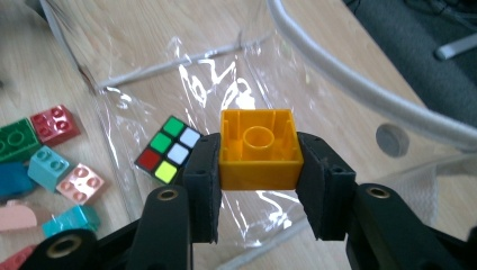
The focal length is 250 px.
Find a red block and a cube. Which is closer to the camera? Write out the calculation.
Red block: at (55, 126), depth ≈ 24.3 cm
Cube: at (163, 158), depth ≈ 21.4 cm
Depths: 21.4 < 24.3
Closer: cube
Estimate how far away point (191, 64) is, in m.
0.32
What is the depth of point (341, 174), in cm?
7.0
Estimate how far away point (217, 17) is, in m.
0.35
